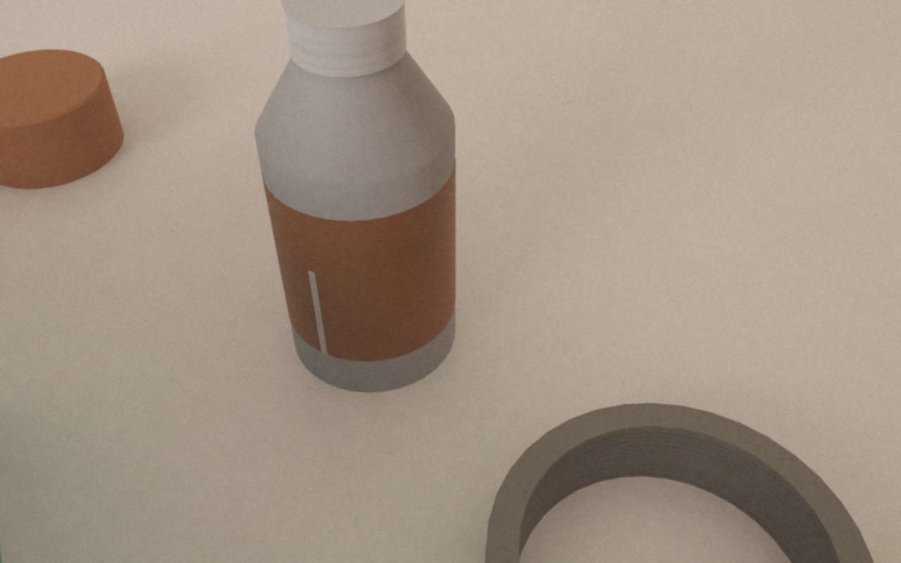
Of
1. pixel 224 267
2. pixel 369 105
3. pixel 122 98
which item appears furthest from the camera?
pixel 122 98

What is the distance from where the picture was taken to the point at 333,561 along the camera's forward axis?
23.2 centimetres

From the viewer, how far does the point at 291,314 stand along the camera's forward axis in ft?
0.88

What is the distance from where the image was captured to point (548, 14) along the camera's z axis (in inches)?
18.04

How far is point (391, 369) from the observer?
0.27m

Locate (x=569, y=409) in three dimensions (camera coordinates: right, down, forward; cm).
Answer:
(3.7, 4.0, 26.8)

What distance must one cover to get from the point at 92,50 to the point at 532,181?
239 mm

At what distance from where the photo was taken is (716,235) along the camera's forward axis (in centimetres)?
32.8

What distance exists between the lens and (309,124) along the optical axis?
216 mm

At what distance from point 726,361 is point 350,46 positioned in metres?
0.16

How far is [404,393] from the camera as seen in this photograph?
0.27 metres

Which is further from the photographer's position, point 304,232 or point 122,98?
point 122,98

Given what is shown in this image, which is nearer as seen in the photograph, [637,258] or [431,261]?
[431,261]

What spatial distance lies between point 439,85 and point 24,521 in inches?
10.09

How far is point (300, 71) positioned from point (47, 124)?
16.7 centimetres

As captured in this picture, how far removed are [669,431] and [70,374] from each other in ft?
0.62

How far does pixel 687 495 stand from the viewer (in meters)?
0.25

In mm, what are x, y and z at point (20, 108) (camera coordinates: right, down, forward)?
(-167, -67, 337)

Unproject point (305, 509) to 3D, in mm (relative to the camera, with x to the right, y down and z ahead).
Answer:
(-41, 64, 243)

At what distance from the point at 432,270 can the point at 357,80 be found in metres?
0.06

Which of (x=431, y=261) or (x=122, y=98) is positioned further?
(x=122, y=98)

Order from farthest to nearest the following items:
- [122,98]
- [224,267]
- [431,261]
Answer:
[122,98] → [224,267] → [431,261]

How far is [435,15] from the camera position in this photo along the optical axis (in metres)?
0.46
